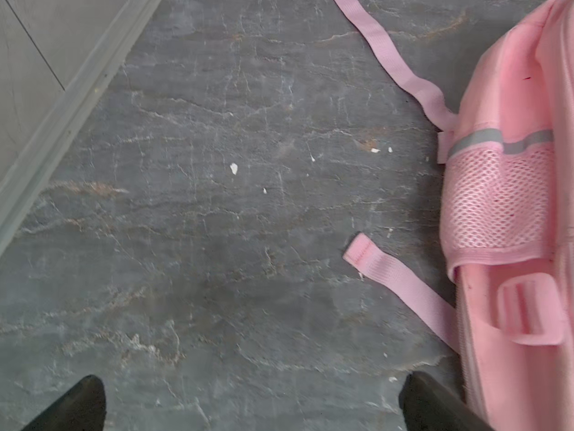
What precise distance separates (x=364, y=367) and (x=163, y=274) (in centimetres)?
15.8

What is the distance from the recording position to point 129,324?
0.683 feet

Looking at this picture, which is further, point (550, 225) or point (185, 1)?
point (185, 1)

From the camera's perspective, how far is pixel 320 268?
0.24m

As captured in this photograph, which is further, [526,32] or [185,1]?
[185,1]

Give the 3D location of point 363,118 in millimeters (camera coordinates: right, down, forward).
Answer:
(71, -87, 307)

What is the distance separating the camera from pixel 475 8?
0.39 metres

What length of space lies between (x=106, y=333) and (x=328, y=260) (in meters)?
0.17

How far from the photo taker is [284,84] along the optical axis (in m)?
0.32

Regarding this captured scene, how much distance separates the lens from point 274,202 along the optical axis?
0.26m

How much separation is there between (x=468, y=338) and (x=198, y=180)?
0.725 ft

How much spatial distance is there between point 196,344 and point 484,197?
0.21 m

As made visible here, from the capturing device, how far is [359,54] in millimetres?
343

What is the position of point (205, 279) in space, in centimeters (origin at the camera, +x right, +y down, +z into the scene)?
(-6.3, 4.6, 22.8)

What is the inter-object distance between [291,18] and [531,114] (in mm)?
253

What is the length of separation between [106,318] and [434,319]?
23.9 cm

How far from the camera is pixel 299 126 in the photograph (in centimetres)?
29.6

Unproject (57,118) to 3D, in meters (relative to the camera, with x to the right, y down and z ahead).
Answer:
(-0.269, -0.106, 0.332)

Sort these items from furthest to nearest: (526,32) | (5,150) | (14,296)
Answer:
(5,150) → (526,32) → (14,296)

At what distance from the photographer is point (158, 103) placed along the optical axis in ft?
0.95

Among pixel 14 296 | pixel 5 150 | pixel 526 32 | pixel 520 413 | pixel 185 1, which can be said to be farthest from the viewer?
pixel 185 1

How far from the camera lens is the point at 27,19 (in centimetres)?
27.5

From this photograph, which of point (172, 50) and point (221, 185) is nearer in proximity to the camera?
point (221, 185)
